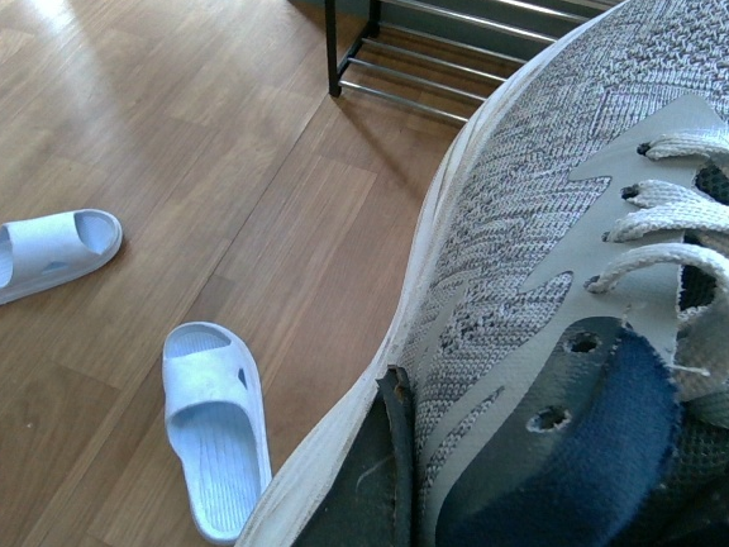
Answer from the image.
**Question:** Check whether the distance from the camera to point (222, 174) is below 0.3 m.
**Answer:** No.

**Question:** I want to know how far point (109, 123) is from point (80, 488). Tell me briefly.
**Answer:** Straight-line distance, point (109, 123) to point (80, 488): 0.564 m.

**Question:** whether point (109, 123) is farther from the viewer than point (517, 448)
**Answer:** Yes.

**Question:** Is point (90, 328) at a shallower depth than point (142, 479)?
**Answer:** No.

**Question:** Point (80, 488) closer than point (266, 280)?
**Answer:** Yes.

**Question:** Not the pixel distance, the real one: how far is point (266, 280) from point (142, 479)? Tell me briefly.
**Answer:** The direct distance between point (266, 280) and point (142, 479) works out to 0.274 m.

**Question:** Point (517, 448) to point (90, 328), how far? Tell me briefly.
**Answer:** A string stretched from point (517, 448) to point (90, 328) would measure 0.688 m.

